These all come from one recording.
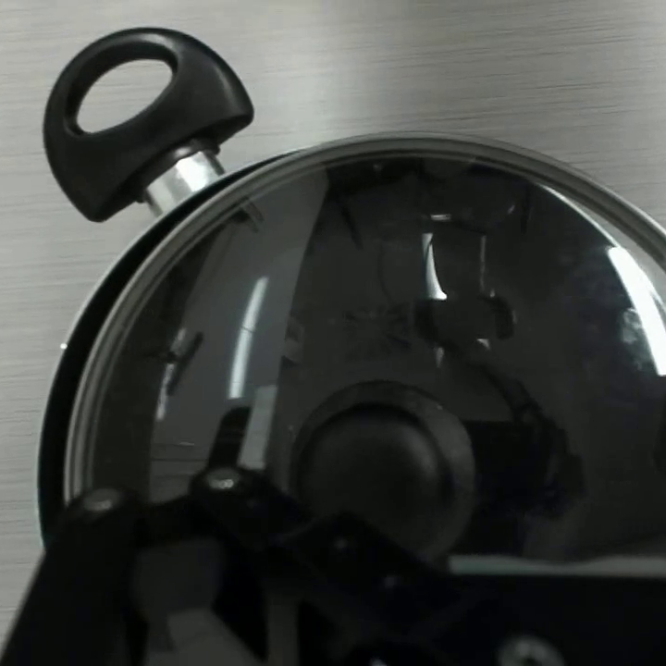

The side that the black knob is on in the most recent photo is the left.
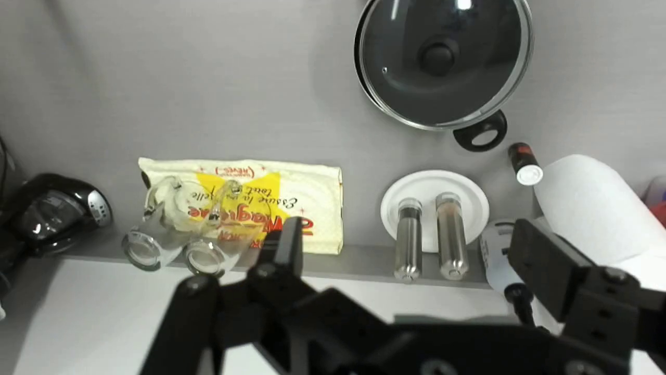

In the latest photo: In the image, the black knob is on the right.
